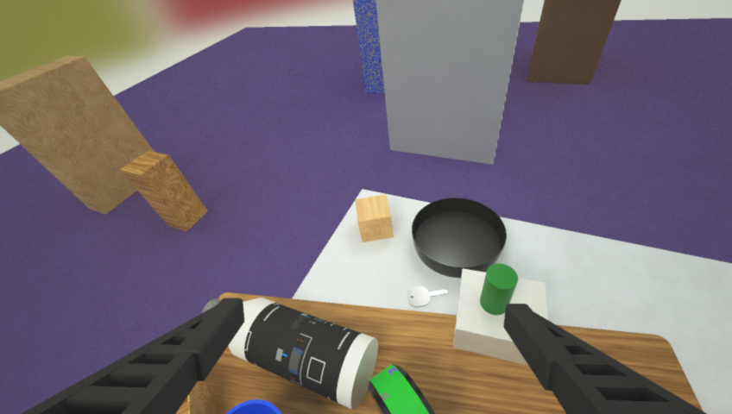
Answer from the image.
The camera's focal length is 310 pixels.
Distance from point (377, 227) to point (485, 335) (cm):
20.8 centimeters
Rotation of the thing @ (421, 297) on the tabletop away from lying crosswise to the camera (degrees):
6 deg
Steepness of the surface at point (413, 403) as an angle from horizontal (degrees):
3 deg
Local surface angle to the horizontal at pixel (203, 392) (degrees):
90 deg
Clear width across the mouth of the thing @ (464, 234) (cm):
12.6 centimeters
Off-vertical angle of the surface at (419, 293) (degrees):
90 deg
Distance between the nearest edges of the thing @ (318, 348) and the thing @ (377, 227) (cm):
14.6 centimeters
